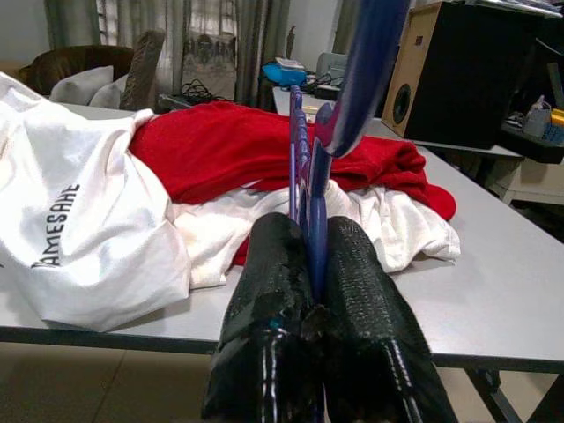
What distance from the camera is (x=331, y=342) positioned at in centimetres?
6.1

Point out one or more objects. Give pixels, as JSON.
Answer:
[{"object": "hanger", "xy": [318, 194]}]

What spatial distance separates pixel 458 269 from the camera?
0.421m

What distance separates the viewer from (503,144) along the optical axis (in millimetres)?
1056

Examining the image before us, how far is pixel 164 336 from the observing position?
0.273 m

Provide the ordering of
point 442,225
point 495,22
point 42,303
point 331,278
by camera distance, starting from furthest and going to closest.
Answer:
point 495,22 → point 442,225 → point 42,303 → point 331,278

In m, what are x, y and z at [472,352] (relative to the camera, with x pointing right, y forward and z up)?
(0.164, 0.305, -0.120)

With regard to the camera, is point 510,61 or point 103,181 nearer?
point 103,181

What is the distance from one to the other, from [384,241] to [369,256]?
1.011 feet

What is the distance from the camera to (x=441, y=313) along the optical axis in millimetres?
345

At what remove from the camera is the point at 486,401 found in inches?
21.97

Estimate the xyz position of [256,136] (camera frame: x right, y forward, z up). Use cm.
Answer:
(-2.3, 37.5, 7.7)

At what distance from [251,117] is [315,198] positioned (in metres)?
0.332

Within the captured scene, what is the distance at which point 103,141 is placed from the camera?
321 mm

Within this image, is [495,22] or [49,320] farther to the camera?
[495,22]

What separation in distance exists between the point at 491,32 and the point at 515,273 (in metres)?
0.711

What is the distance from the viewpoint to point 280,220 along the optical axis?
8.6 centimetres

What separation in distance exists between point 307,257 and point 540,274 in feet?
1.554
